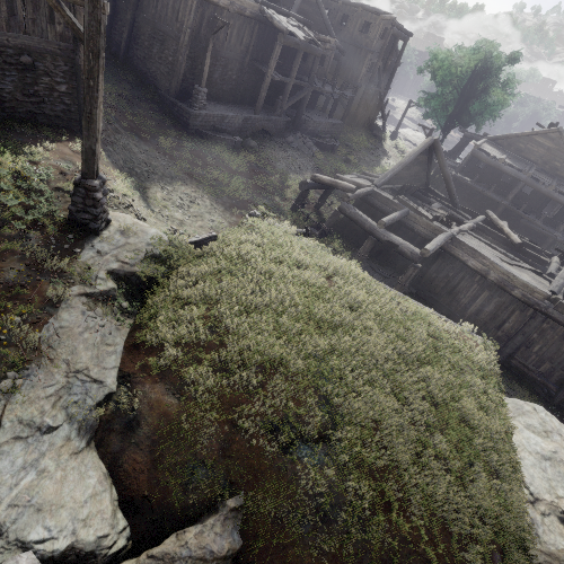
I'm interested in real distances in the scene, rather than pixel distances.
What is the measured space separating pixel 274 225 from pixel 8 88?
927 centimetres

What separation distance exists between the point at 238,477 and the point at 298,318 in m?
3.13

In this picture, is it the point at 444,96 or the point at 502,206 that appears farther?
the point at 444,96

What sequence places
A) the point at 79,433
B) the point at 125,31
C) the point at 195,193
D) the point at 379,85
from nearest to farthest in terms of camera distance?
the point at 79,433 → the point at 195,193 → the point at 125,31 → the point at 379,85

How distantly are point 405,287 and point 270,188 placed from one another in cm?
908

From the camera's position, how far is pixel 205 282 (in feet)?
26.2

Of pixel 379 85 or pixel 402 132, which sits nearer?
pixel 379 85

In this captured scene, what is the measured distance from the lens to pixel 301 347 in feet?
23.3

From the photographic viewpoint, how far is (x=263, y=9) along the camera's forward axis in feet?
67.8

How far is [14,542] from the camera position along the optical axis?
171 inches

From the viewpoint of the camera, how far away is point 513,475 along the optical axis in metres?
7.56

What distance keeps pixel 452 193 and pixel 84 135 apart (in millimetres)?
20615

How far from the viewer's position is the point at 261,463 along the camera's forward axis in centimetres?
591

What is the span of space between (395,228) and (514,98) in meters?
34.2

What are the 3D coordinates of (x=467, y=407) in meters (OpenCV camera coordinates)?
(3.89, 2.60, 7.83)

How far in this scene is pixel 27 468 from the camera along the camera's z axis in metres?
4.85

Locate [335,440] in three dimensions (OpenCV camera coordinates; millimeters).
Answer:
(911, 2670, 6392)

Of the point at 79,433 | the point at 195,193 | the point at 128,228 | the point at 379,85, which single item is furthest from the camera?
the point at 379,85

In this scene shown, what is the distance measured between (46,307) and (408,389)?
7.18m

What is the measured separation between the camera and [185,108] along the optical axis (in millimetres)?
19356

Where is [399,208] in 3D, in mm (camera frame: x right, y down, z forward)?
(5862, -3739, 17769)

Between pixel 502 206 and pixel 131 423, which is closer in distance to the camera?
pixel 131 423

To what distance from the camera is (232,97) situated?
23.7 metres
